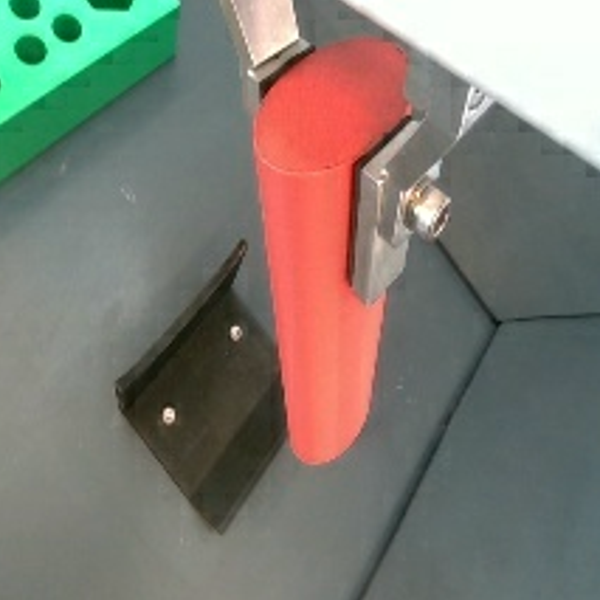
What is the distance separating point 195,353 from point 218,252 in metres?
0.077

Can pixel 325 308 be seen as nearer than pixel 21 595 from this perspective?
Yes

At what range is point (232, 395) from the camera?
0.370 metres

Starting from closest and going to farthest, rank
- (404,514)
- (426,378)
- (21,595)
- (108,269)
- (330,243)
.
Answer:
(330,243) → (21,595) → (108,269) → (404,514) → (426,378)

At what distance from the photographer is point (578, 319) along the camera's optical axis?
1.502ft

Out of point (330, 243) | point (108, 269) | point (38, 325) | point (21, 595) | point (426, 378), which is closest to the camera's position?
point (330, 243)

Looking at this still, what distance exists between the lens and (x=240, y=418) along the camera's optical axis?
0.368 meters

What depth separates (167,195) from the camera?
0.404m

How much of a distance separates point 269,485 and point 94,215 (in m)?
0.228

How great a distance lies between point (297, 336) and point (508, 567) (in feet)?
0.955

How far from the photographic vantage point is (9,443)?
0.316 meters

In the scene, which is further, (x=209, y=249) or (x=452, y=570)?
(x=209, y=249)

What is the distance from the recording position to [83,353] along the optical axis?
0.347 meters

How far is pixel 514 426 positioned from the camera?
41.1cm

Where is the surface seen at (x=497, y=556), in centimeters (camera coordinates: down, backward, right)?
(15.8, -35.1, 16.1)

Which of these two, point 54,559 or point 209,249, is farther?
point 209,249

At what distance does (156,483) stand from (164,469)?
0.010 m

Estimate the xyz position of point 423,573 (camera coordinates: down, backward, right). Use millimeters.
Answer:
(172, -360, 104)

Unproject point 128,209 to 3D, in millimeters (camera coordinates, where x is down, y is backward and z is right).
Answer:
(-59, -388, -151)

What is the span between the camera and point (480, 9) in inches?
2.63

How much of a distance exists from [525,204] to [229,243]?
1.005 ft

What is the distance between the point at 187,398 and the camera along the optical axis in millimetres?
358

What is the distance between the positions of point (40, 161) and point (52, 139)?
0.017m
